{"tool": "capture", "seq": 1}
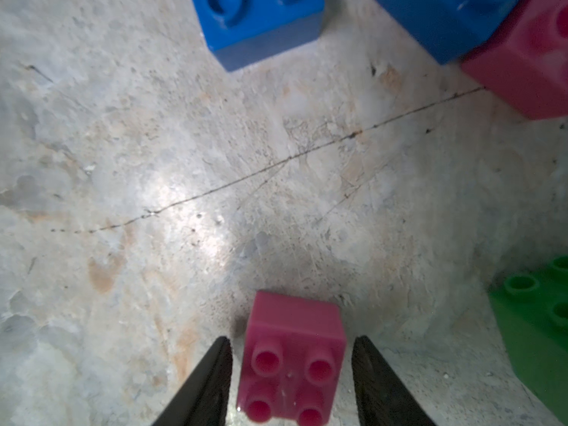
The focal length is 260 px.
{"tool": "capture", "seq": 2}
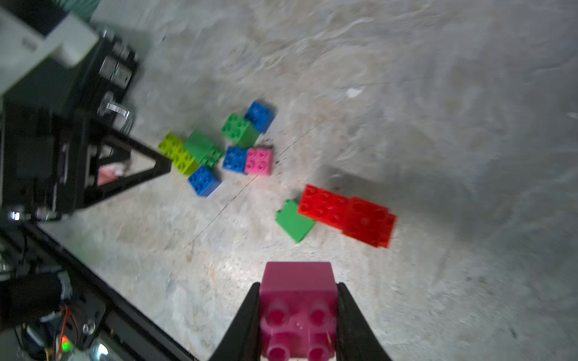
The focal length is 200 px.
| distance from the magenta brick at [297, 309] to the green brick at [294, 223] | 16.2 centimeters. |
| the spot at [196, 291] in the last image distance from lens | 28.2 centimeters. |
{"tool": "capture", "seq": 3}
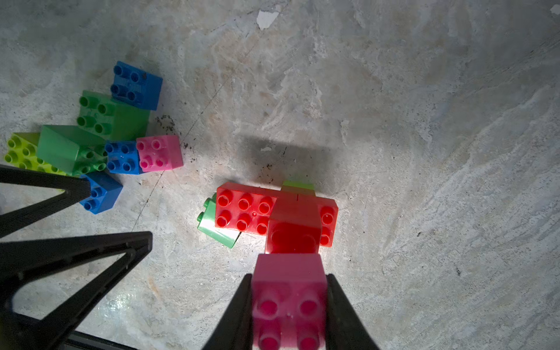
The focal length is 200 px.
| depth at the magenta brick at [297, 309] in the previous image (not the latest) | 7.9 centimeters. |
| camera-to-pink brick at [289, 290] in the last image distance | 8.0 centimeters. |
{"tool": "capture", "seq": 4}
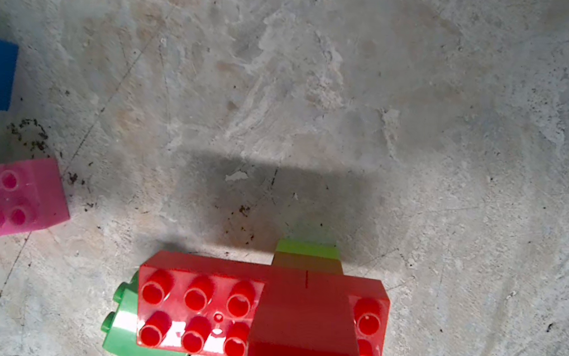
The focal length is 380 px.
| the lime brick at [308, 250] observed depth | 18.8 centimeters. |
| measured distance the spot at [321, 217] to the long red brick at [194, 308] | 8.1 centimeters. |
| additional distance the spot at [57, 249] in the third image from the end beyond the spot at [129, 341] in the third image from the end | 4.9 centimeters. |
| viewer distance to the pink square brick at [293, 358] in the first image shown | 8.5 centimeters. |
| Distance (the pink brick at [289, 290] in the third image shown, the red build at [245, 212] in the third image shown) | 8.4 centimeters. |
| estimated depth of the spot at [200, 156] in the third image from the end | 27.8 centimeters. |
